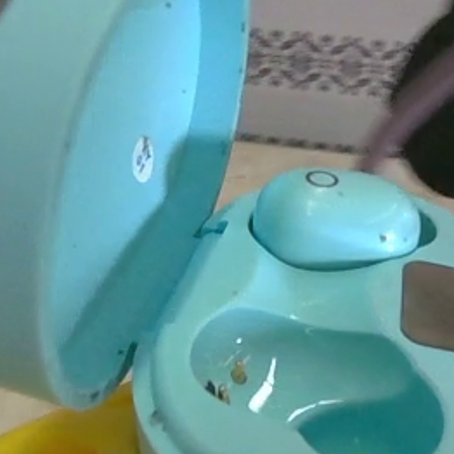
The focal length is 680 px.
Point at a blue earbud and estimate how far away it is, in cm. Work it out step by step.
Position in the image: (319, 219)
Edges: (253, 220), (420, 220)
Span in pixels = 420 - 253 = 167 px
Actual span ≈ 2.1 cm
Distance = focal length · actual span / span in pixels = 680 · 2.1 / 167 = 8.6 cm
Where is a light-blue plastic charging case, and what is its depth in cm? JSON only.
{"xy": [324, 434], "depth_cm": 6.7}
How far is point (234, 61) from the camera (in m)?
0.095
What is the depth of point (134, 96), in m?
0.076
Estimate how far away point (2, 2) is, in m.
0.816
